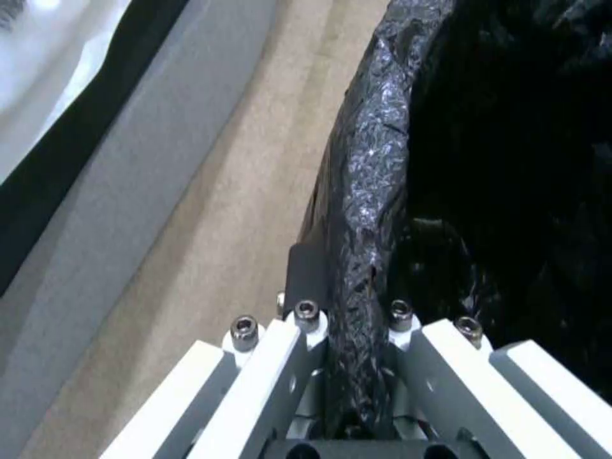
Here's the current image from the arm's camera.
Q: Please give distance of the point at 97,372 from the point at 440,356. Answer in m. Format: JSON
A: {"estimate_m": 0.539}
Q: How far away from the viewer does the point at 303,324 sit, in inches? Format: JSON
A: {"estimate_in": 3.8}
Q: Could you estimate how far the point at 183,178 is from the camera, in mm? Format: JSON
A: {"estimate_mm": 566}
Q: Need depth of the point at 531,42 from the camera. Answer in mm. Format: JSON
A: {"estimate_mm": 161}
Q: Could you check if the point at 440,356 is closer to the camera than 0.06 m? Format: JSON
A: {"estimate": false}
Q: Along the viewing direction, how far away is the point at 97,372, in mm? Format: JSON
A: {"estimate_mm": 465}
